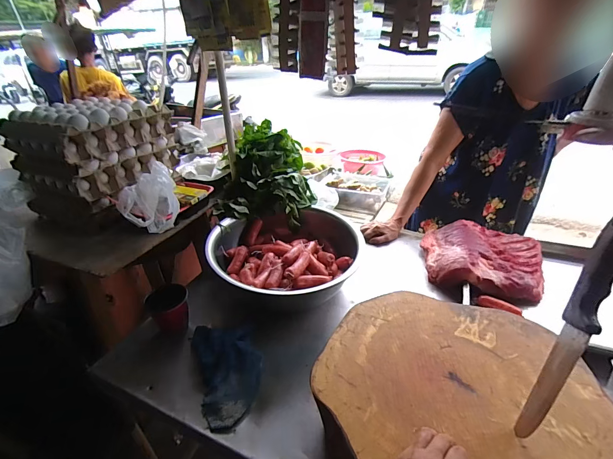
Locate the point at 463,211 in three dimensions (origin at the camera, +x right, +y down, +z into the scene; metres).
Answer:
(0.544, -0.063, 1.096)

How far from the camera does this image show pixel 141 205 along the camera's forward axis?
27.63 inches

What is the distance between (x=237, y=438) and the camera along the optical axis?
512mm

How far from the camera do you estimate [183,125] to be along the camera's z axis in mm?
1310

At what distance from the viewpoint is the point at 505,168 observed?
1.008 metres

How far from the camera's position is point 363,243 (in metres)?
0.989

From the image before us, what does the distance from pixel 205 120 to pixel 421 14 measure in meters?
1.033

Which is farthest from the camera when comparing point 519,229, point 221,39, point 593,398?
point 519,229

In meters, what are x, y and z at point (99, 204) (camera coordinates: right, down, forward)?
(-0.492, -0.059, 0.753)

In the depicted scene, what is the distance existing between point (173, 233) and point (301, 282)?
1.133ft

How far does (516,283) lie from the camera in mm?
742

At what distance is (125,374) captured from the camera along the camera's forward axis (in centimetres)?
59.9

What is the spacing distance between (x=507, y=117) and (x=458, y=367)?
2.626 ft

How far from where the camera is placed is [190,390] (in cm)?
59.0

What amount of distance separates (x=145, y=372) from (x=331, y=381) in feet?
1.210

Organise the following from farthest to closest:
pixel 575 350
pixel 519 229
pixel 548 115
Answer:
pixel 519 229, pixel 548 115, pixel 575 350

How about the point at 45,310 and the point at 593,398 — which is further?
the point at 45,310

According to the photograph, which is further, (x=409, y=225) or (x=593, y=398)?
(x=409, y=225)

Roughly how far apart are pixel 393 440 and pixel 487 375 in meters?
0.192

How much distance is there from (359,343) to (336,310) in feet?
0.650

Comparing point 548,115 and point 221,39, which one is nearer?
point 221,39

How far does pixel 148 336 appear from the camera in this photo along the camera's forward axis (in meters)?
0.651

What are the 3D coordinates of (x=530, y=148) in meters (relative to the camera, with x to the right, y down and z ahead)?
(0.701, -0.253, 0.990)
